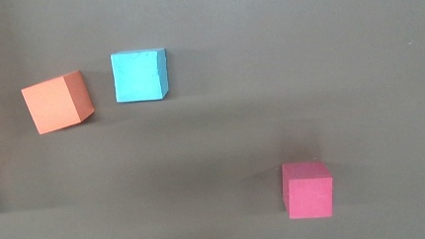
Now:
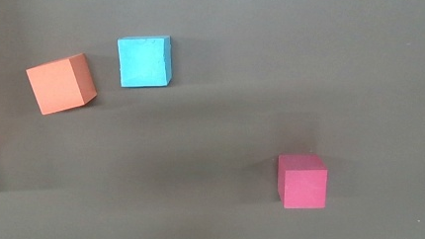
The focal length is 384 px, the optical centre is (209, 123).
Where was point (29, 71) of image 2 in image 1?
[24, 91]
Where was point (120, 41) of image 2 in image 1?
[113, 57]
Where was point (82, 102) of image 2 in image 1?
[78, 119]
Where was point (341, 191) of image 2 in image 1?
[349, 198]
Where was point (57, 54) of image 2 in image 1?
[53, 73]
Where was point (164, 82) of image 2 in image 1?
[160, 95]
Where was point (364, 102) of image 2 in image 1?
[367, 105]
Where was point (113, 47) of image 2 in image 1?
[108, 63]
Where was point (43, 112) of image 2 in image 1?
[40, 131]
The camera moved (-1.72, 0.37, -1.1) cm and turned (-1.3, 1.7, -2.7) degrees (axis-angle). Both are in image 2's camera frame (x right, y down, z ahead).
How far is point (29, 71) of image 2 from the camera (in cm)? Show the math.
In image 1: (24, 91)
Lens distortion: small
Without the rotation = (24, 91) rotated by (1.3, -1.7, 2.7) degrees = (11, 73)
Disparity in x = 11 - 29 = -18 px
Pixels from centre = 11 - 209 = -198 px
Depth = (focal length * move right - pixels from centre * move ahead) / disparity = (384 * (-1.72) - (-198) * (-1.1)) / (-18) = (-660.48 - 217.8) / (-18) = -878.28 / (-18) = 48.8 cm
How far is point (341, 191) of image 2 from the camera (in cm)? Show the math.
In image 1: (349, 198)
Lens distortion: small
Without the rotation = (349, 198) rotated by (1.3, -1.7, 2.7) degrees = (332, 194)
Disparity in x = 332 - 341 = -9 px, too small to triangulate
Depth ~ 60.0 cm
